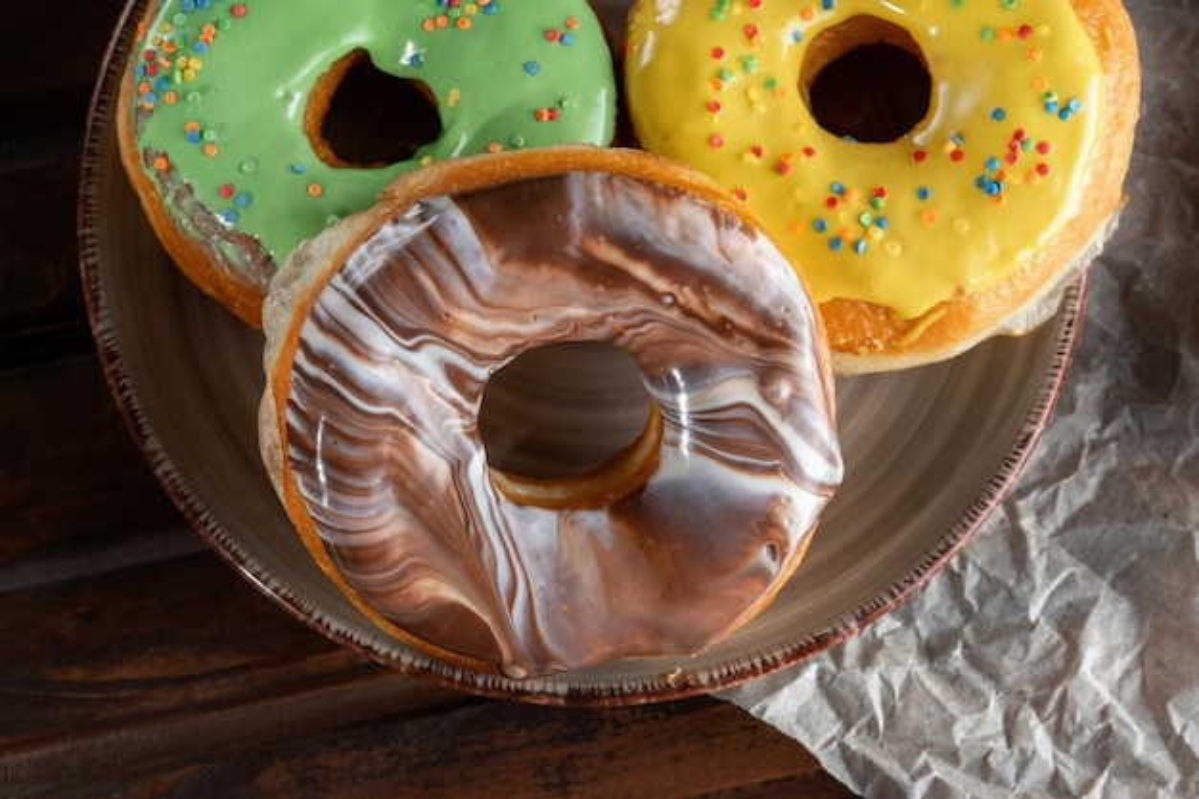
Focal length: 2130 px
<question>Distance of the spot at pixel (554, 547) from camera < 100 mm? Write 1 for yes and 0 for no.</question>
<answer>0</answer>
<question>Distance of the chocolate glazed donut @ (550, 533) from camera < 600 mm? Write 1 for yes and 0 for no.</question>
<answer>1</answer>
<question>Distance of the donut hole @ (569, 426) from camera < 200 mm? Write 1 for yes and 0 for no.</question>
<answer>0</answer>
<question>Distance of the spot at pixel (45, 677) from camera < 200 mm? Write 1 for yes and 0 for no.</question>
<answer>0</answer>
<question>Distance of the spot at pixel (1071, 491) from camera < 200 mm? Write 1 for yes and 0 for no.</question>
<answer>0</answer>
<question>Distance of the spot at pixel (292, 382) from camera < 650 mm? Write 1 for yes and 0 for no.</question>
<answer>1</answer>
